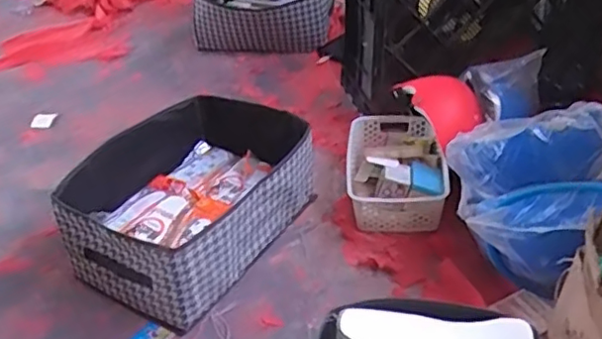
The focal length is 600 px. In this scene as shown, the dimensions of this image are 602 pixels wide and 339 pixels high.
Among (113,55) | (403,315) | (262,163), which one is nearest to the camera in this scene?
(403,315)

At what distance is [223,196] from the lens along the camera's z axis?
121.2 cm

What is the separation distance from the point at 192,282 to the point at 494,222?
48.1 centimetres

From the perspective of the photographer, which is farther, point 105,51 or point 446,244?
point 105,51

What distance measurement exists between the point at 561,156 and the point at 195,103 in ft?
2.348

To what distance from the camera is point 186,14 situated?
7.026ft

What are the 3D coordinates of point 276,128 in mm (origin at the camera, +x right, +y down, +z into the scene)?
(-50, -85, 1252)

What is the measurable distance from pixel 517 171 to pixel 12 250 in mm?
958

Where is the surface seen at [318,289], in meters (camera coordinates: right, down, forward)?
(0.031, 0.214, 1.068)

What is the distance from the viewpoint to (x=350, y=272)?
3.657ft

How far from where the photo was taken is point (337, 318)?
2.524ft

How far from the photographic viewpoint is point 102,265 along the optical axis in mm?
1042

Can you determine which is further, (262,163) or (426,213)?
(262,163)

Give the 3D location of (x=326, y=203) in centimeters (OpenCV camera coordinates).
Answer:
(5.3, 7.2, 127.5)

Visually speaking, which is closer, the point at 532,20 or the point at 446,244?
the point at 446,244

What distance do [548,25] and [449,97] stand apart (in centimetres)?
42.7

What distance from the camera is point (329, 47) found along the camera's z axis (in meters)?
1.811

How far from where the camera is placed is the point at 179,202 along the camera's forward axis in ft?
3.819

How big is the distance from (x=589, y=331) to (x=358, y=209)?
489 mm

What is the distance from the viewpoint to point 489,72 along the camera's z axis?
50.23 inches

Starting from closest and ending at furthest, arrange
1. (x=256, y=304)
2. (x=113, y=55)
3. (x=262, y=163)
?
(x=256, y=304), (x=262, y=163), (x=113, y=55)

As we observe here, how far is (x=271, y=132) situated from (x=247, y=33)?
655mm

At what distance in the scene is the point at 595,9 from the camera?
1.437m
